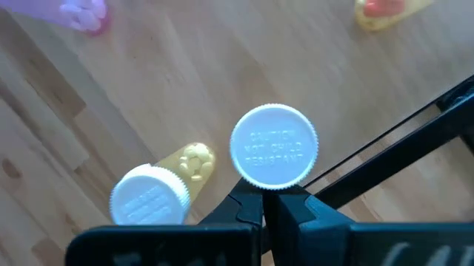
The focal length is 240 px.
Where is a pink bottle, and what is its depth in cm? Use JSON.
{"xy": [81, 15], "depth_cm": 12.1}
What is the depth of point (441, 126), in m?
0.09
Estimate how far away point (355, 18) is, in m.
0.12
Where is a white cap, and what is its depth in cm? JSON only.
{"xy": [274, 139], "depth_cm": 7.3}
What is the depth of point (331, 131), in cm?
13.0
